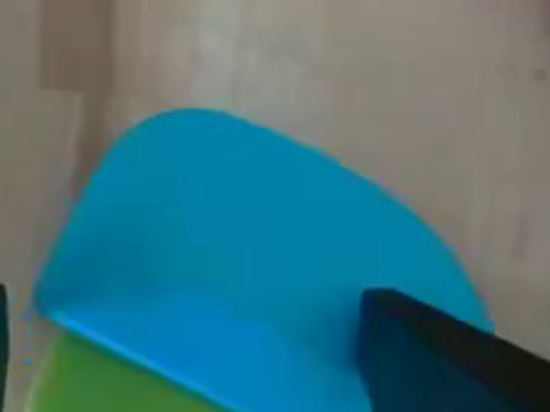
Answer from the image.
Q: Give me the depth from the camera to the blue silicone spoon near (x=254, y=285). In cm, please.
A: roughly 11.0 cm
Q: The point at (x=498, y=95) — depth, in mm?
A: roughly 122 mm
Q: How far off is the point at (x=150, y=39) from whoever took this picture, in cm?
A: roughly 10.9 cm
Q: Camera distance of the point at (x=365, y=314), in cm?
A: roughly 11.0 cm
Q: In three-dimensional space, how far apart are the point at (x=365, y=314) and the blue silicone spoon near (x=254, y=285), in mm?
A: roughly 15 mm
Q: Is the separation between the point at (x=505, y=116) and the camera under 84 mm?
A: no
